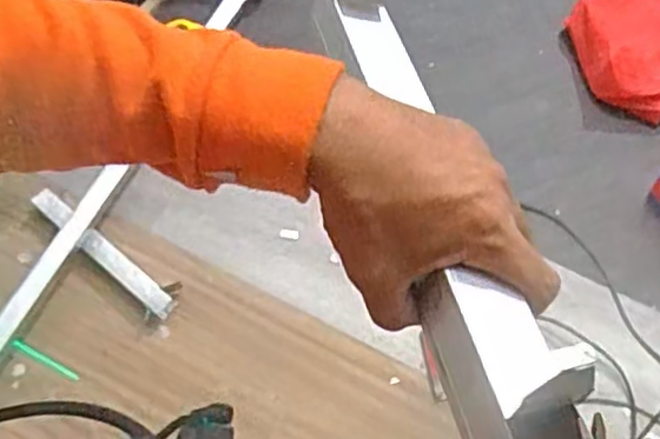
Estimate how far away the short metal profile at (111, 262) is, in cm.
143.8
